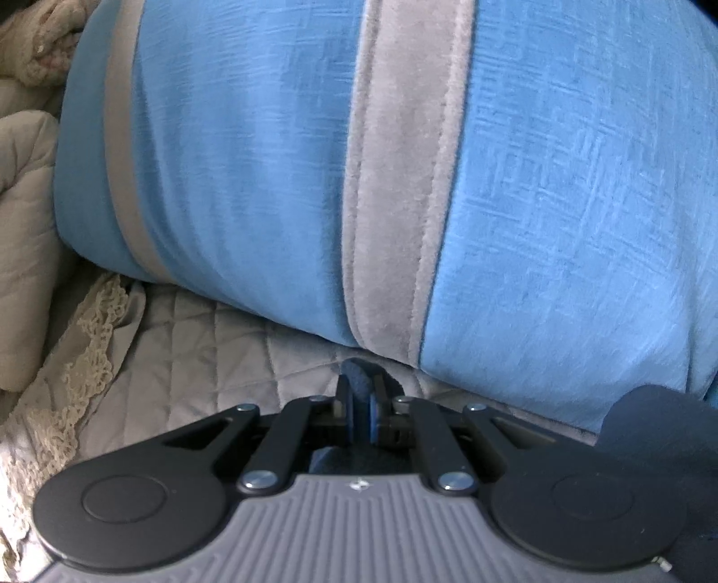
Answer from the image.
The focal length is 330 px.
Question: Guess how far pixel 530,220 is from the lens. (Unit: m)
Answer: 0.097m.

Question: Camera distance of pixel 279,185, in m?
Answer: 0.130m.

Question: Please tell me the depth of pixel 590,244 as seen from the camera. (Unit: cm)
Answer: 9.0cm.

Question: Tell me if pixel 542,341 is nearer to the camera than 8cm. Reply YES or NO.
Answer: NO.

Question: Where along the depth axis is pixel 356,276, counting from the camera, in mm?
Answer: 144mm.

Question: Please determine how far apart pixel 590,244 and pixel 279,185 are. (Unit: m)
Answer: 0.121m.

